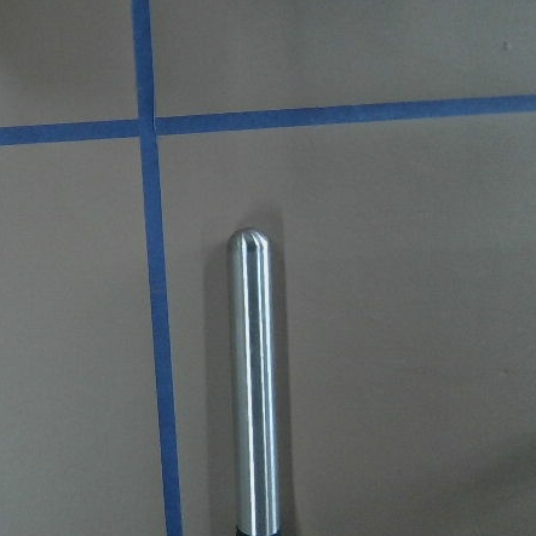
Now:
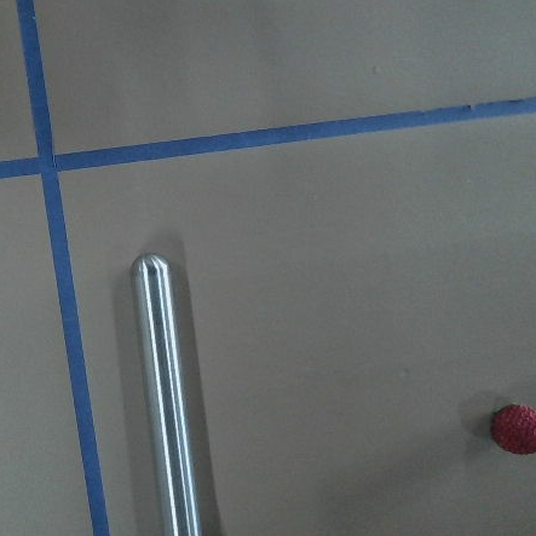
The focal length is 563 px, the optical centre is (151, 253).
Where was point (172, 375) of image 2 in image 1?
[263, 357]
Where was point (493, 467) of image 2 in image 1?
out of view
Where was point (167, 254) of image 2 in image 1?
[266, 231]
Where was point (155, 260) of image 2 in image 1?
[255, 236]
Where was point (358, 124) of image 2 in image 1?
[482, 104]
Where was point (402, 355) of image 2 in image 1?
[504, 355]
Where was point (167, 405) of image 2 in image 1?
[255, 388]
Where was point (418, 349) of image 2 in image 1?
[522, 349]
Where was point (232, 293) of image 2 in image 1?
[331, 276]
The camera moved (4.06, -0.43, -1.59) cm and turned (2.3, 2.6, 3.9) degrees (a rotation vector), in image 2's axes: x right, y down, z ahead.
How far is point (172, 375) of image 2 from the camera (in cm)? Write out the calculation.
In image 1: (263, 357)
Lens distortion: small
Without the rotation = (263, 357) rotated by (-2.3, -2.6, -3.9) degrees = (245, 373)
Parallax in x = 245 - 172 = 73 px
Pixels from centre = 245 - 151 = 94 px
Depth = (focal length · move right - pixels from centre · move ahead) / parallax = (563 · 4.06 - 94 · (-1.59)) / 73 = (2285.78 - (-149.46)) / 73 = 2435.24 / 73 = 33.4 cm
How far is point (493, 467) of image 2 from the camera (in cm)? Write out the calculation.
In image 1: out of view, so can't triangulate
Depth by eye ≈ 36.9 cm
